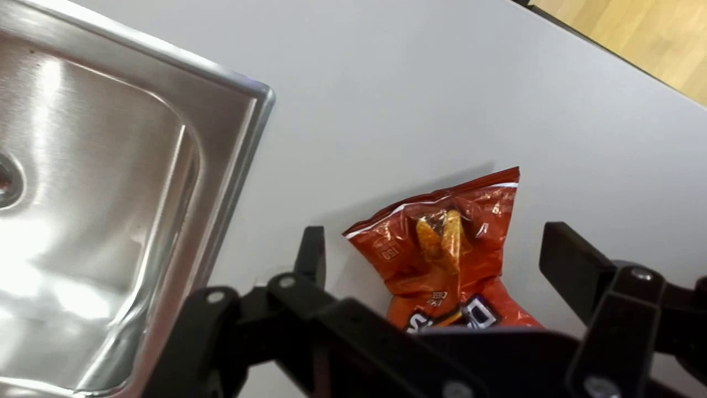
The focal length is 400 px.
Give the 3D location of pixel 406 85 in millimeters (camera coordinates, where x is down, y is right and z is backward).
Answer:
(-74, 33, -273)

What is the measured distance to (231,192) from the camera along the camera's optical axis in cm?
29.7

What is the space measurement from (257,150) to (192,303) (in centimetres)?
19.3

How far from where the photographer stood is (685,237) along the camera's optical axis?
33.6 centimetres

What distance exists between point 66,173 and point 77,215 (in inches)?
1.50

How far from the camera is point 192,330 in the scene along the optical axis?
94 millimetres

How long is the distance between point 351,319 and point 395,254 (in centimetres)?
20.1

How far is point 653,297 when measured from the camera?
0.330 ft

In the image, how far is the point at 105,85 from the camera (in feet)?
0.873

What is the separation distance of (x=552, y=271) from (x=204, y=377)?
128mm

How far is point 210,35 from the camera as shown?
254 mm

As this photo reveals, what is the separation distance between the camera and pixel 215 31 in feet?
0.831

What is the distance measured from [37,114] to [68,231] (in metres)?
0.102

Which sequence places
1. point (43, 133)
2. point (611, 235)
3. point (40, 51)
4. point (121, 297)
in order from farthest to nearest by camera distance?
point (121, 297) → point (611, 235) → point (43, 133) → point (40, 51)

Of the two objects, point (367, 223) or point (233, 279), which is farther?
point (233, 279)

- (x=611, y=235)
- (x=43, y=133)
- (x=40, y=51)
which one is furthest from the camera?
(x=611, y=235)

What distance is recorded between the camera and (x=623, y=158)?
30.4 centimetres

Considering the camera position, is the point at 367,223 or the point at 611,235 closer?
the point at 367,223

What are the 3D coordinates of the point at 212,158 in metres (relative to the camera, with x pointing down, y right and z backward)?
(-0.025, -0.102, -0.284)

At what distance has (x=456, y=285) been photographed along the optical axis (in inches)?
10.47

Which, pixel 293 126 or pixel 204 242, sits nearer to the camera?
pixel 293 126

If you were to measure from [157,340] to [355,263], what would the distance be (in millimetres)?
187

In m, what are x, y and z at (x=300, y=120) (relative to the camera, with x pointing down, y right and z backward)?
(-0.051, -0.039, -0.279)
